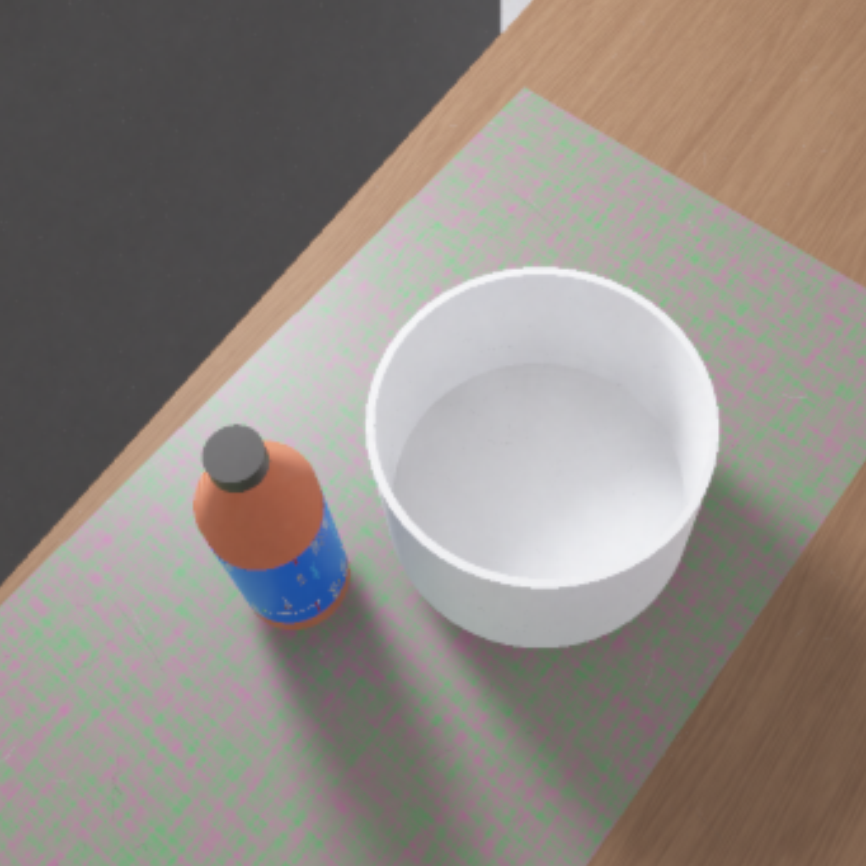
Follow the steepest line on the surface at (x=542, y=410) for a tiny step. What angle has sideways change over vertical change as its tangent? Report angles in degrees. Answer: around 90°
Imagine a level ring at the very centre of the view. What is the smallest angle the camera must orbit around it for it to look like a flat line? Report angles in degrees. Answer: around 65°
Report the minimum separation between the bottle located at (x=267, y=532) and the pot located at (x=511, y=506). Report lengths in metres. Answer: around 0.029 m
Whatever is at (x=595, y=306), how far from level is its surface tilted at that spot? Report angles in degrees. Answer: around 90°
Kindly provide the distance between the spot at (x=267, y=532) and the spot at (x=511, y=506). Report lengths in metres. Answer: around 0.194 m
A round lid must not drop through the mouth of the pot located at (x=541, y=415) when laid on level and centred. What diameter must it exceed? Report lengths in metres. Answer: around 0.184 m
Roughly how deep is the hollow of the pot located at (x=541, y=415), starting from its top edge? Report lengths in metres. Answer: around 0.111 m
